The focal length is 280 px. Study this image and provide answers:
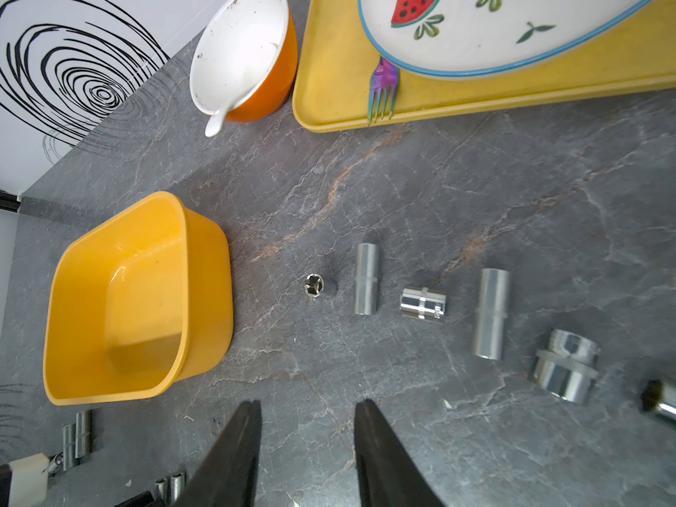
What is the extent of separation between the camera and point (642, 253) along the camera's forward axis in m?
0.164

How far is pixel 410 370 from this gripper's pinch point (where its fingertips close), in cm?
11.9

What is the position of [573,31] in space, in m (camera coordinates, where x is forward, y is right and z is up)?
(0.178, 0.133, 0.118)

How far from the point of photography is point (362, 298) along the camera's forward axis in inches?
8.00

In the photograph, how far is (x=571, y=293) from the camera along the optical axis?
171 mm

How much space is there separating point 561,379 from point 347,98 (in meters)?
0.230

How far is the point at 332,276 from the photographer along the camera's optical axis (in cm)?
23.1

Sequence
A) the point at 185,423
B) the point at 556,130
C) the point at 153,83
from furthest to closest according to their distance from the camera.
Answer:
the point at 153,83 → the point at 185,423 → the point at 556,130

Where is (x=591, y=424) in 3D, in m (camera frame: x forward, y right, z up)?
(0.159, 0.126, -0.081)

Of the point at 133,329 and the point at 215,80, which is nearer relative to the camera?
the point at 215,80

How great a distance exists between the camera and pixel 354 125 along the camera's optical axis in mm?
231

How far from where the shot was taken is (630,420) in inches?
6.10

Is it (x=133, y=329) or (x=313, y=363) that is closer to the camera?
(x=313, y=363)

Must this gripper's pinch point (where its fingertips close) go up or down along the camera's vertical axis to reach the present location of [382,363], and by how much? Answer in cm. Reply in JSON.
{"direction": "down", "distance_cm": 2.2}

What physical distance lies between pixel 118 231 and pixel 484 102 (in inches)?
13.84

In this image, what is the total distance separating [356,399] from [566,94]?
0.720ft

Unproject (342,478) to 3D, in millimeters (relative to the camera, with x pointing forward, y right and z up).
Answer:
(202, 2, -148)

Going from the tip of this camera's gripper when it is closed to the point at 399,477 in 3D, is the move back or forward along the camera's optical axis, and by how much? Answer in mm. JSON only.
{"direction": "back", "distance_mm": 30}

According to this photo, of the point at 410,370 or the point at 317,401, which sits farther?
the point at 317,401

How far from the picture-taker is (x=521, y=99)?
18.7cm

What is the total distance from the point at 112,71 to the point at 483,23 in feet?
1.737

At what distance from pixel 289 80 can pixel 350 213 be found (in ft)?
0.426

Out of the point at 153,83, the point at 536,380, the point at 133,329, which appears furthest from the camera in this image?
the point at 153,83

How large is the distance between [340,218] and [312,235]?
2.9 cm

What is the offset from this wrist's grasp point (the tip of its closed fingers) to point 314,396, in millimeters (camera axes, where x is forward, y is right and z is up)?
(125, -9, -54)

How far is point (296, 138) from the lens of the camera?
27.0cm

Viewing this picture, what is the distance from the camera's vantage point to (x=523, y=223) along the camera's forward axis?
186 mm
